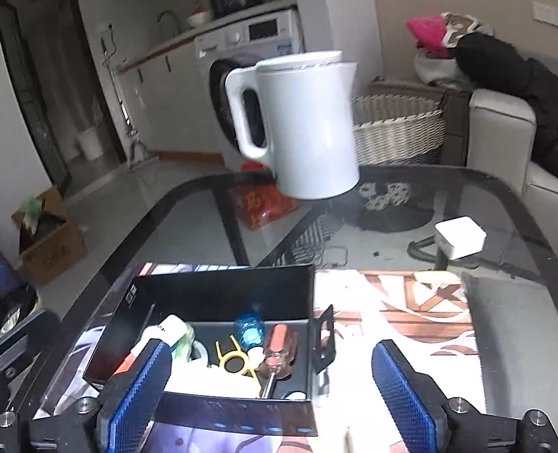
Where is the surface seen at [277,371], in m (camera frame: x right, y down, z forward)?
(-0.001, 0.115, 0.223)

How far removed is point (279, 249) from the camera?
38.9 cm

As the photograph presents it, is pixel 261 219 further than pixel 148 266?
Yes

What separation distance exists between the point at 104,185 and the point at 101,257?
44.42 inches

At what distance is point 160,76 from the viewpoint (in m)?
1.766

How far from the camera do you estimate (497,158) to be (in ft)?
2.077

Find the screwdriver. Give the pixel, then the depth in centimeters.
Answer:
(276, 348), 23.2 centimeters

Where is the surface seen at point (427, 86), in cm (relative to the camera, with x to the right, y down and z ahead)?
(58.2, -57.1, 100.8)

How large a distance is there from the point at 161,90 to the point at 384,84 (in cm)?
146.9

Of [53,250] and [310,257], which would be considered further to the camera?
[53,250]

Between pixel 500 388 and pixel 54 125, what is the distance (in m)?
3.689

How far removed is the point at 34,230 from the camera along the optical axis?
1.118 metres

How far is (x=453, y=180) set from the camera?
468 millimetres

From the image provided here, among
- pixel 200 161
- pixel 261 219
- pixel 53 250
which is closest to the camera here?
pixel 261 219

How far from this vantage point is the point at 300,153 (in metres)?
0.452

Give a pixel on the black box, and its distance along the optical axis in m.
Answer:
[238,412], 0.170 m

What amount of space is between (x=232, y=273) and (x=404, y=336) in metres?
0.166

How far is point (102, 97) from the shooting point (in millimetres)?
2022

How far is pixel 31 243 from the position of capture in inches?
42.95
